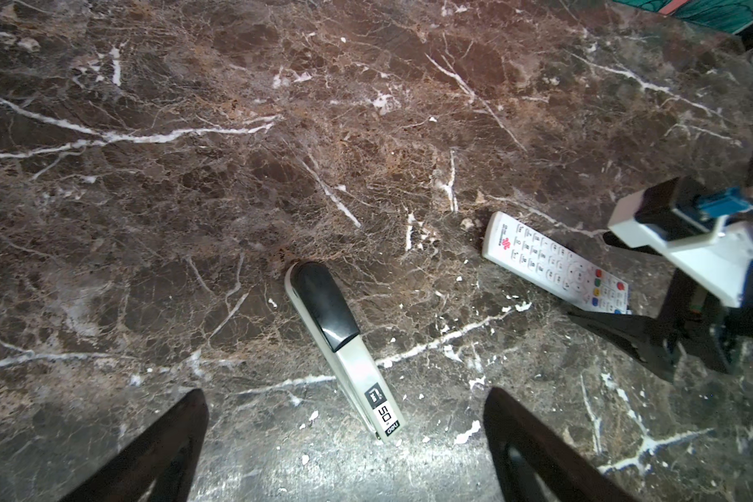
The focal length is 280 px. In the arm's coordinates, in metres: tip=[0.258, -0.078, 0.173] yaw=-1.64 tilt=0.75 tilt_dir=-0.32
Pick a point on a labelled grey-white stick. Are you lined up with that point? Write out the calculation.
Labelled grey-white stick: at (341, 343)
Where the gripper would land, going straight down: (298, 354)
Offset right in the image: about 0.026 m
Offset up in the image: about 0.011 m
Image right, in the arm's axes = (cos(yaw), sin(yaw)) = (cos(-1.64), sin(-1.64)) = (-0.069, -0.998)
Image up, in the arm's axes = (-sin(yaw), cos(yaw)) = (0.998, -0.069)
Move = offset right * image right + offset up * image up = 0.026 * (-0.069, -0.998) + 0.011 * (0.998, -0.069) = (0.009, -0.027) m
New position = tip + move = (0.258, -0.078) + (0.009, -0.027) = (0.267, -0.105) m
Length of the move = sqrt(0.009^2 + (-0.027)^2) = 0.028 m
Lined up (within 0.02 m)? 0.028 >= 0.02, so no
